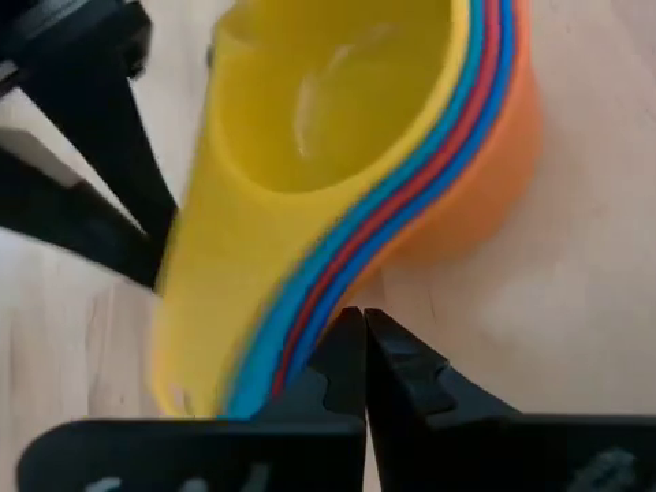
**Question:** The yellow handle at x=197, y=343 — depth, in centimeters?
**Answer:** Approximately 11.0 centimetres

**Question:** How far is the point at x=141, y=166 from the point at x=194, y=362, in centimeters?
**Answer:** Approximately 5.2 centimetres

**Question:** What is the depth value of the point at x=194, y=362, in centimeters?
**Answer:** Approximately 11.0 centimetres

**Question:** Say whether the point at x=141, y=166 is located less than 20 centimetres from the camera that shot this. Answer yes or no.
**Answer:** Yes

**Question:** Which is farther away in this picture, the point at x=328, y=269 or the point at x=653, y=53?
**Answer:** The point at x=653, y=53

